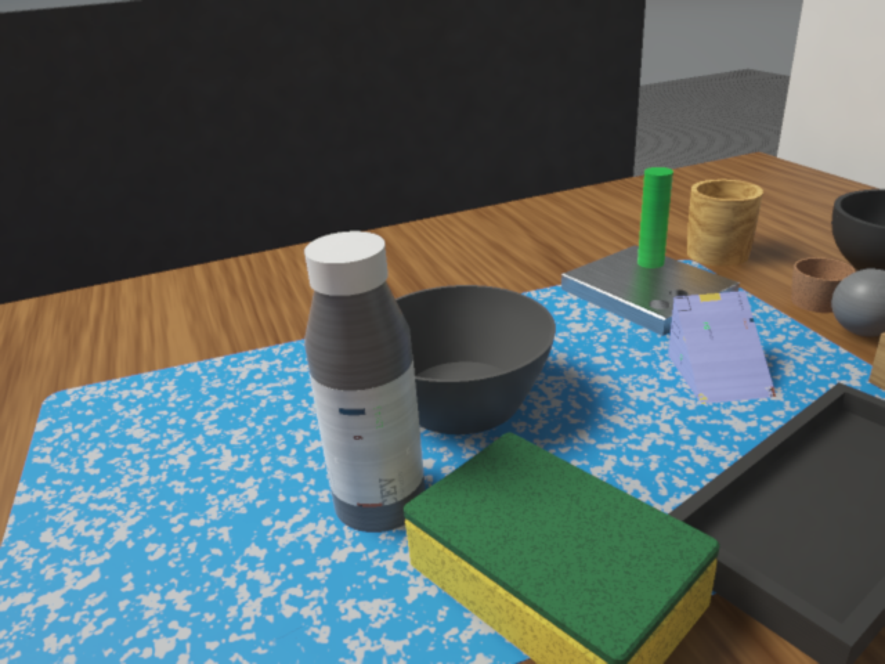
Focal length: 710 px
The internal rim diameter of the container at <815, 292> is 3.3 cm.
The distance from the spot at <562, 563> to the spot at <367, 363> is 10.0 cm.
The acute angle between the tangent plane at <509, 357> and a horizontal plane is 63 degrees.
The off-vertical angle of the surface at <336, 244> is 90 degrees.
